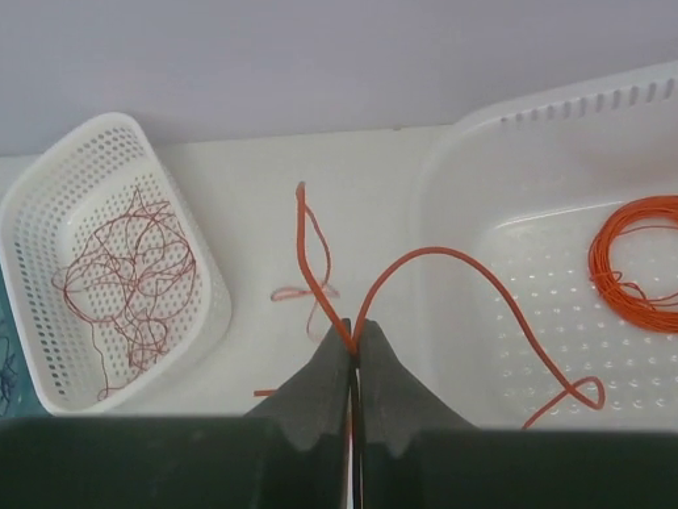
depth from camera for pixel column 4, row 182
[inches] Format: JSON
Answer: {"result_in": 32.8}
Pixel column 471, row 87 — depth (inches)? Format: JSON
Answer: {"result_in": 20.5}
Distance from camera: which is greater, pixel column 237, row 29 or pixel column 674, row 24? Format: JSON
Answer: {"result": "pixel column 237, row 29"}
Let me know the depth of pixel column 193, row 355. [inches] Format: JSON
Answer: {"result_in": 21.9}
